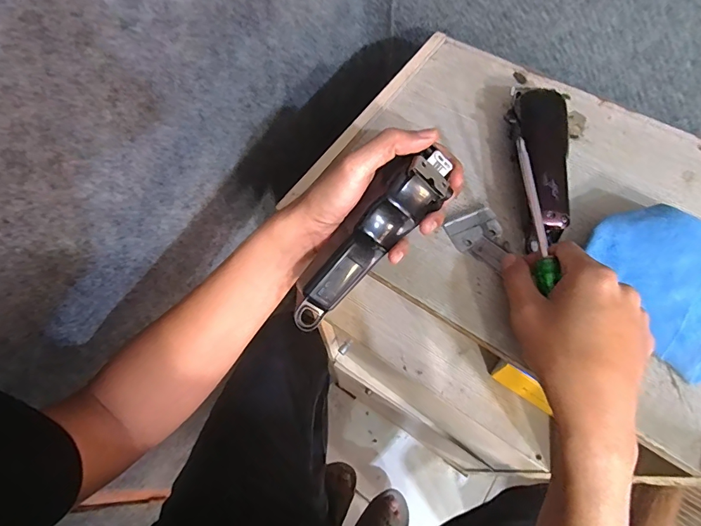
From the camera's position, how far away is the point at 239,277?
1.189ft

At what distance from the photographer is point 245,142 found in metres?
0.522

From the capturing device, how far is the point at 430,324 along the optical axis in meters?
0.617

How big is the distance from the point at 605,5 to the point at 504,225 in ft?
0.797

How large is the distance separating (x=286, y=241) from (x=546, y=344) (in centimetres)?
20.9

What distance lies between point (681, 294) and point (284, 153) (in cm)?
47.6

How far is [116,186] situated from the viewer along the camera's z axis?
0.401m

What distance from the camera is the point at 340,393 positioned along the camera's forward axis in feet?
3.897

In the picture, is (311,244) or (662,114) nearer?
(311,244)

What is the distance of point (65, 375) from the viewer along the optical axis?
18.08 inches

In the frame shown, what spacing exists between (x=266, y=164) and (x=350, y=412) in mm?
819

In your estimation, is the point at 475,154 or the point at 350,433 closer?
the point at 475,154

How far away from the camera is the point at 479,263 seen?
36.9 cm

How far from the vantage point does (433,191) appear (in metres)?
0.320

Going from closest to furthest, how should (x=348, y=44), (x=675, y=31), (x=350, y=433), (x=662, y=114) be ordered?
(x=675, y=31)
(x=662, y=114)
(x=348, y=44)
(x=350, y=433)

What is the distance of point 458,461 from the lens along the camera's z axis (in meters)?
1.017

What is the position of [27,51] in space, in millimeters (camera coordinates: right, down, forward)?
(-220, -144, 286)

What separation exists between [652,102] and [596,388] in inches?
14.27

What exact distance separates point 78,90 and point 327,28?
0.336 metres

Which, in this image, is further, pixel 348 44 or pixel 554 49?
pixel 348 44

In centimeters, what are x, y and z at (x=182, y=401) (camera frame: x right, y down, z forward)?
(-15.4, 12.7, 38.4)

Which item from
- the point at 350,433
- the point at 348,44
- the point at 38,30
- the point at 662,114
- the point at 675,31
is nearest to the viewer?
the point at 38,30

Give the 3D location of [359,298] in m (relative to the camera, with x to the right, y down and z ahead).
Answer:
(0.014, 0.056, 0.673)
